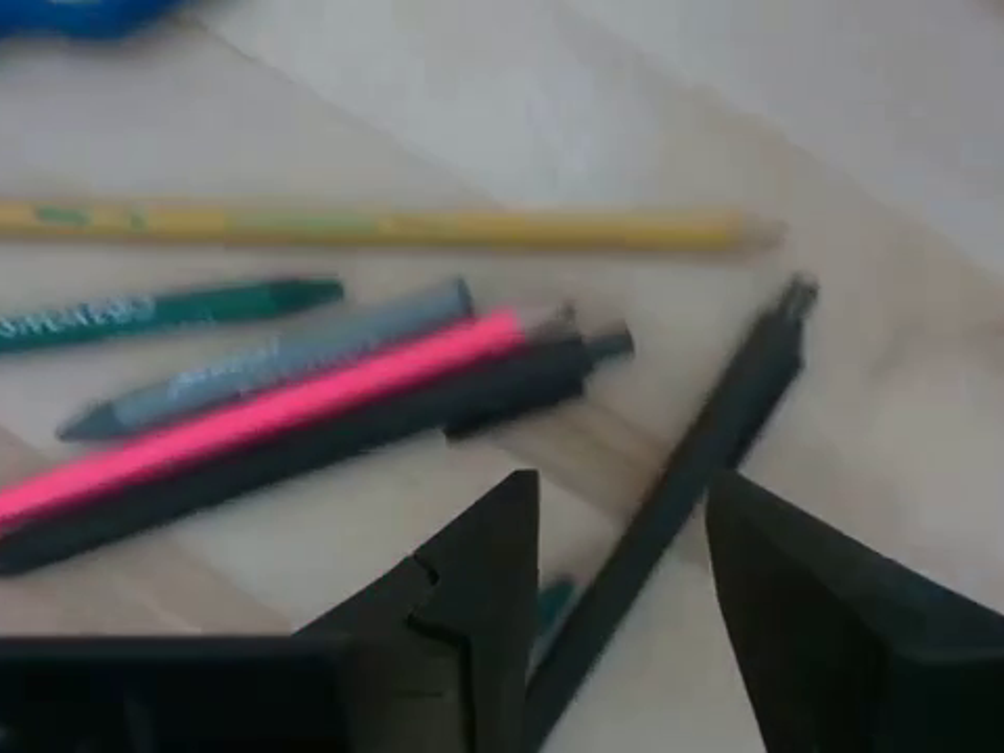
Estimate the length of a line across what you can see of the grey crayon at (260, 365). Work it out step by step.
True span ~ 9.2 cm
Opposite edges: (58, 433), (469, 295)
Apparent span = sqrt((469 - 58)**2 + (433 - 295)**2) = 434 px
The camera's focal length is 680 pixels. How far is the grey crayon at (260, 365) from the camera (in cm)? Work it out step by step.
Distance from the camera = focal length * true span / apparent span = 680 * 9.2 / 434 = 14.4 cm
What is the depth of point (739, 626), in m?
0.09
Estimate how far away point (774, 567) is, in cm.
7.9
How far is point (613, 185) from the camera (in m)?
0.14
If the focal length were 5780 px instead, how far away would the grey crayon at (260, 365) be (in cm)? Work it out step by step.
Distance from the camera = focal length * true span / apparent span = 5780 * 9.2 / 434 = 122.5 cm
